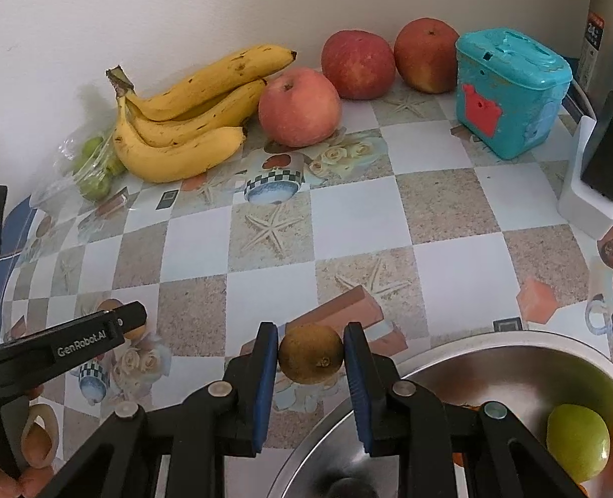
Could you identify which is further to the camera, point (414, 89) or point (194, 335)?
point (414, 89)

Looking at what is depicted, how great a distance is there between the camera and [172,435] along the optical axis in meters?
0.065

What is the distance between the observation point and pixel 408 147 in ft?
0.773

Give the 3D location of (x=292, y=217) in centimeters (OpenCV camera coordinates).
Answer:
(-1.0, -2.4, 23.1)

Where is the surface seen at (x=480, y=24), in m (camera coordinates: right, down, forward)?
(0.213, -0.277, 0.255)

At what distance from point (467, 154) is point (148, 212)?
302mm

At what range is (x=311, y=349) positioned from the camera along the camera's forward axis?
0.376 feet

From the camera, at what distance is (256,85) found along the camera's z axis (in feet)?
0.894

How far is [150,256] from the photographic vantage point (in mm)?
253

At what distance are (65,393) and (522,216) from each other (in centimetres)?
43.8

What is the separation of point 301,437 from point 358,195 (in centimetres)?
17.1

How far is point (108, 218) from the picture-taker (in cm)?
30.3

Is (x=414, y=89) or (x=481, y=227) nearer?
(x=481, y=227)

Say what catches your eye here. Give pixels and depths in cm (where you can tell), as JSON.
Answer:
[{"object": "green fruit", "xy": [577, 442]}, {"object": "steel bowl", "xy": [484, 349], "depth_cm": 12.7}, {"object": "small brown fruit", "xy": [311, 353], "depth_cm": 11.4}]

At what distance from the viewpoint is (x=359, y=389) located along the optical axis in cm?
8.5

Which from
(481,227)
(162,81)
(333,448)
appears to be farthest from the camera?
(162,81)

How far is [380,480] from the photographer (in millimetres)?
133

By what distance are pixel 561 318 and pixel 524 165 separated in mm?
129
